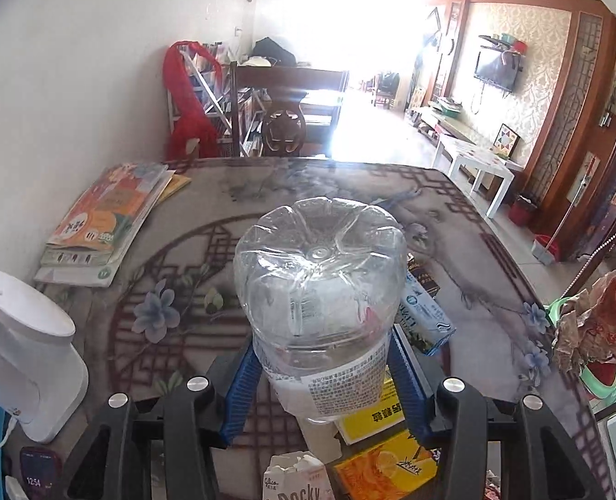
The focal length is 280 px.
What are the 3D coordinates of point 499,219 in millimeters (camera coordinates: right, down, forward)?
(1637, -279, 2009)

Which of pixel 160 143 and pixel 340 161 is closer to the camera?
pixel 340 161

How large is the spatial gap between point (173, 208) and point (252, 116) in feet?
4.134

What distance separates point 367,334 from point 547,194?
8.779ft

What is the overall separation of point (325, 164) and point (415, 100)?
14.771 feet

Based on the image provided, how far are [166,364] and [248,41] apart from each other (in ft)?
11.132

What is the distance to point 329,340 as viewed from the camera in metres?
0.082

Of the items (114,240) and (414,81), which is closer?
(114,240)

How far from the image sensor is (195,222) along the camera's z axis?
0.450m

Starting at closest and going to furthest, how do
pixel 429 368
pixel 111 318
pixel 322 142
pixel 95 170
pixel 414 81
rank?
pixel 429 368 → pixel 111 318 → pixel 95 170 → pixel 322 142 → pixel 414 81

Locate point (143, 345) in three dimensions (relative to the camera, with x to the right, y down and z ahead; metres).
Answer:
(-0.196, 0.109, 0.278)

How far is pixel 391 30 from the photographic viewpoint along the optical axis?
3.543 m

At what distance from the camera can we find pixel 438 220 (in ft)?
1.683

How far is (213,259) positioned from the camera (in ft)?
1.279

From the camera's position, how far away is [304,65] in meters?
2.901

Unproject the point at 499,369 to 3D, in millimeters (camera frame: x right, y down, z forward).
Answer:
(246, 154, 277)

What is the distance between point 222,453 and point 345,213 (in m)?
0.246

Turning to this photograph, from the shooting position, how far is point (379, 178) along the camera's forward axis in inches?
24.38

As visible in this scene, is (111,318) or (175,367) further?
(111,318)

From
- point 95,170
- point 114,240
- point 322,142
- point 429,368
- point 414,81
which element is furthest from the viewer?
point 414,81

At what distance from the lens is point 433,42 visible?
3263 mm

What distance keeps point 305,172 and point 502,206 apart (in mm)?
2441

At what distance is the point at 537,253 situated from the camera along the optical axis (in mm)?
1668
